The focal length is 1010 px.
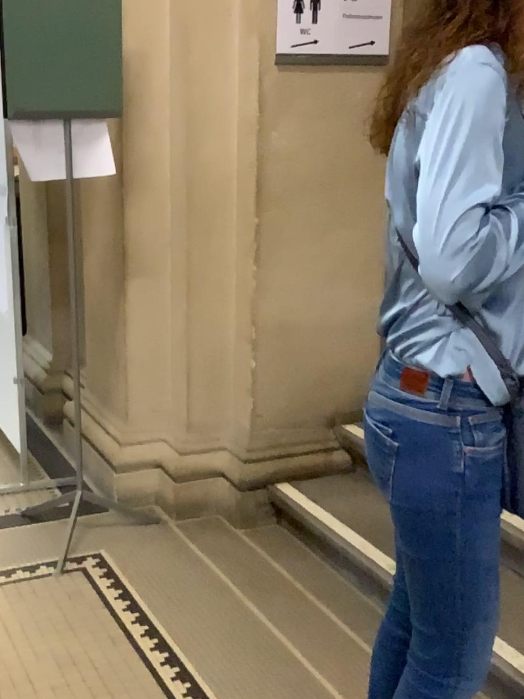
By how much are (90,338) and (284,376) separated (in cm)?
94

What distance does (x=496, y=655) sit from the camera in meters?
2.51

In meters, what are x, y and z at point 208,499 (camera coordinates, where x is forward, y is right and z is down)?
(3.74, -0.20, 0.56)

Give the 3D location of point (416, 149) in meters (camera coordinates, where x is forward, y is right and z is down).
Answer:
(1.54, 0.23, -0.30)

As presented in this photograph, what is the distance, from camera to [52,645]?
2779 mm

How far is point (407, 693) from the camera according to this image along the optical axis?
1.81 m

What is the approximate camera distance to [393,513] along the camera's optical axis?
5.60ft

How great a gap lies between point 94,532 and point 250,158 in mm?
1406

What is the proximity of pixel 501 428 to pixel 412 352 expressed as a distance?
19 centimetres

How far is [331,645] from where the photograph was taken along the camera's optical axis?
2.84 m

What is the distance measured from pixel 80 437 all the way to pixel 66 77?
1575 mm

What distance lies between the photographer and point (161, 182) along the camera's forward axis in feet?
11.7

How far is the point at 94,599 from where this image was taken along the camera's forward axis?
10.0ft

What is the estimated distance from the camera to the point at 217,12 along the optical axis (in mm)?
3390

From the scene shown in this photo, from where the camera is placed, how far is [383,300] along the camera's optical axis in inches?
69.1

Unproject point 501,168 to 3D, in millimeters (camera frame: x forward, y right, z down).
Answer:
(1521, 350, -264)

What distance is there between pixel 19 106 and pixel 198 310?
36.7 inches
